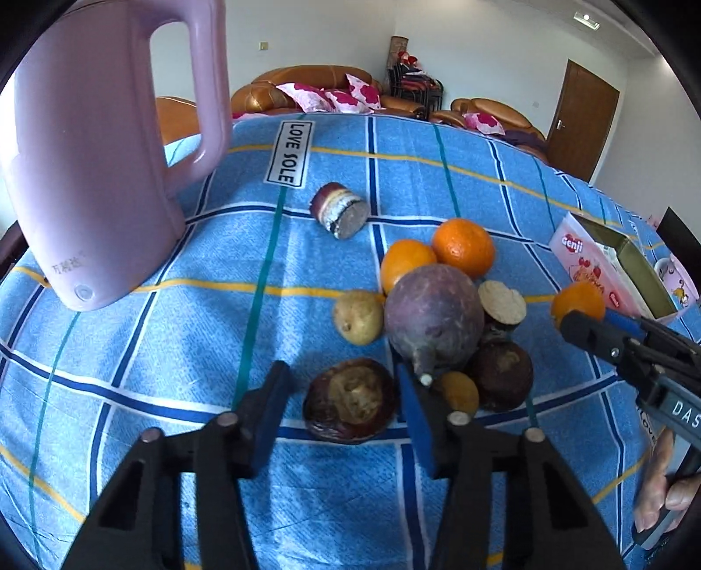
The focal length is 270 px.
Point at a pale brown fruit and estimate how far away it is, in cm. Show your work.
Position in the image: (358, 316)
Opposite edges: (357, 345), (358, 290)
Span in the image = sqrt((358 - 357)^2 + (345 - 290)^2) = 55 px
True span: about 2.8 cm
Depth = focal length * true span / span in the image = 270 * 2.8 / 55 = 13.7 cm
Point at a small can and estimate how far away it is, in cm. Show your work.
Position in the image: (339, 210)
Opposite edges: (324, 229), (353, 191)
Span in the image = sqrt((353 - 324)^2 + (229 - 191)^2) = 48 px
True span: about 3.3 cm
Depth = focal length * true span / span in the image = 270 * 3.3 / 48 = 18.6 cm
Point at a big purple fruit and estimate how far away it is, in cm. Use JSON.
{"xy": [433, 317], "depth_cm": 10.2}
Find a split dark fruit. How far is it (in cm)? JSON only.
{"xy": [350, 401], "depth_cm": 9.9}
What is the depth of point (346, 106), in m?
1.845
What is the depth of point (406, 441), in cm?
10.6
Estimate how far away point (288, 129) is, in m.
0.231
